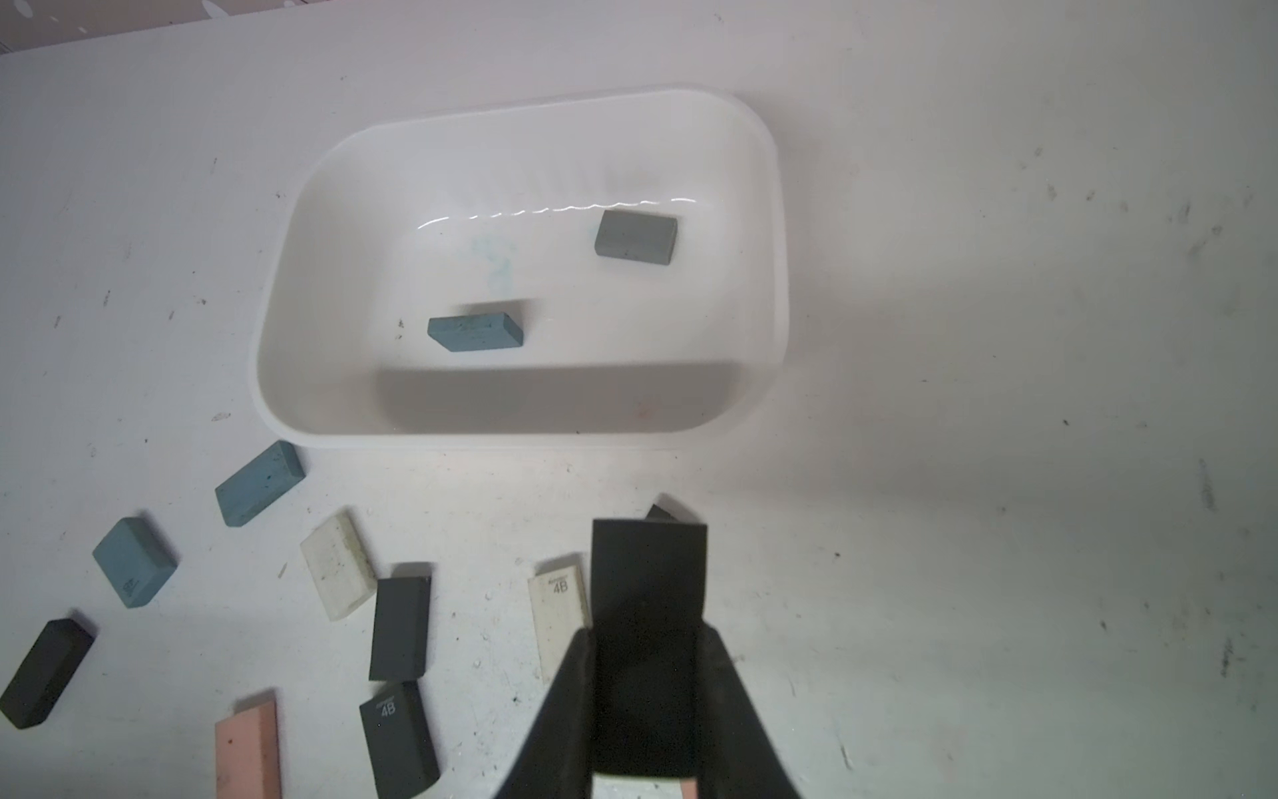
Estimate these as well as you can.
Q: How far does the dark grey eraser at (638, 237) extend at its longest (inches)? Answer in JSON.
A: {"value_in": 1.8}
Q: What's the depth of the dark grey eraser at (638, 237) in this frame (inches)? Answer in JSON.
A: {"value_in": 10.3}
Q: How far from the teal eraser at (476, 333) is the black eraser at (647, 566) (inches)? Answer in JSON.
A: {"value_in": 7.4}
